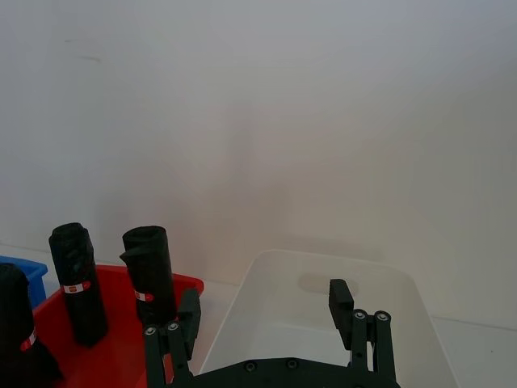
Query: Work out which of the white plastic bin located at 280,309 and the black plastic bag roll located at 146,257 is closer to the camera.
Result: The black plastic bag roll.
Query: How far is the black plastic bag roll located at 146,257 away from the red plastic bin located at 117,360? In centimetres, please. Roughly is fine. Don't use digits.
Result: Fifteen centimetres.
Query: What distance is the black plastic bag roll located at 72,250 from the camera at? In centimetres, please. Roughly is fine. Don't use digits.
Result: Thirty-six centimetres.
